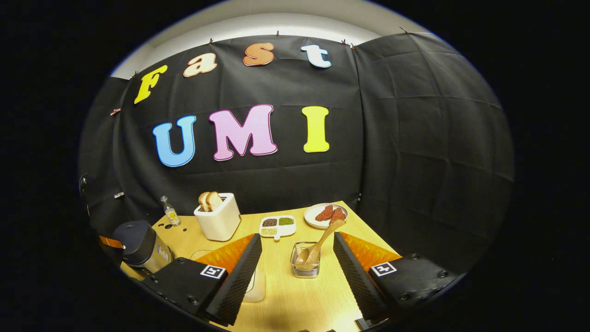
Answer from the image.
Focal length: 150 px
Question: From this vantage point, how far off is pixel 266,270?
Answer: 13.4 inches

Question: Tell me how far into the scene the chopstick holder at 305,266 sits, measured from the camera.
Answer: 10.9 inches

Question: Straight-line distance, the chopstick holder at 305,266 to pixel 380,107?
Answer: 41.5 inches

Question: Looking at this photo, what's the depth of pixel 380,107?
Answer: 31.3 inches

